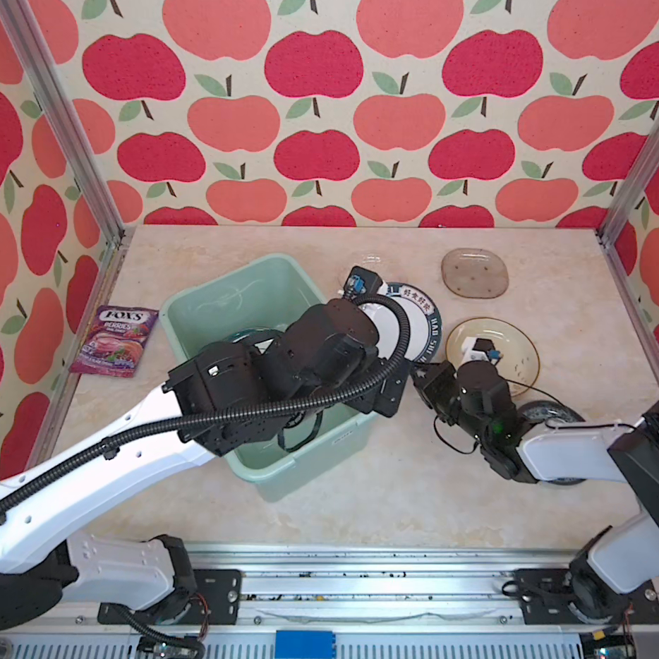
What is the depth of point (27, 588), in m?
0.411
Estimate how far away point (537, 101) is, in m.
1.029
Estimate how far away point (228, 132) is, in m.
1.077
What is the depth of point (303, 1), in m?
0.891
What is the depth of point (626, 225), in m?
1.218
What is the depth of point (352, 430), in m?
0.730
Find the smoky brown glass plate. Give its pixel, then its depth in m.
(468, 272), 1.157 m
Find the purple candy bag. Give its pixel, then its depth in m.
(113, 343), 1.003 m
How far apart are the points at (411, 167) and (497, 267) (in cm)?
29.3
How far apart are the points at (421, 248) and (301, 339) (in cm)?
81.7
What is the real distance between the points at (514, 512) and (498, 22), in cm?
83.1
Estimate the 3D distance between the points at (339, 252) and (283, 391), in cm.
77.4
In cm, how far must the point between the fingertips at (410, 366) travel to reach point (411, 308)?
10.6
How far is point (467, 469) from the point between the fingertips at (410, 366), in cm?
19.5
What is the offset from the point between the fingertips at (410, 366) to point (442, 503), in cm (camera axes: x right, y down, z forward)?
3.9, 21.1, -7.5
